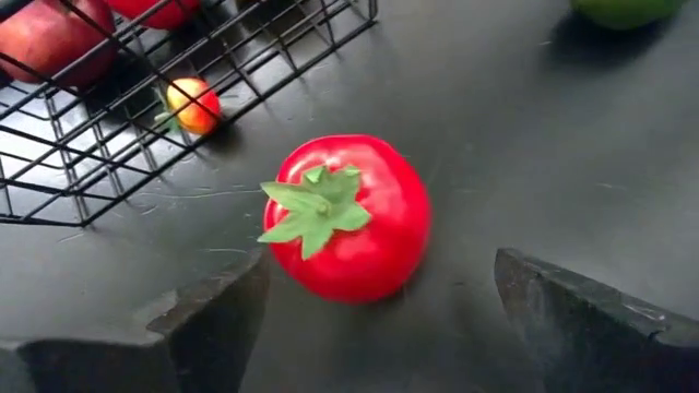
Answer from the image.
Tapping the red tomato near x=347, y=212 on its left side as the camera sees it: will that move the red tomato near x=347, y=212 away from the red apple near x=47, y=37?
yes
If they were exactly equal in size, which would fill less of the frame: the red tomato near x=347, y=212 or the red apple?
the red apple
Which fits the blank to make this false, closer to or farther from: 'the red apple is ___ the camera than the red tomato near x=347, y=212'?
closer to
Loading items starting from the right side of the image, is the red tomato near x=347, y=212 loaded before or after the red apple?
before
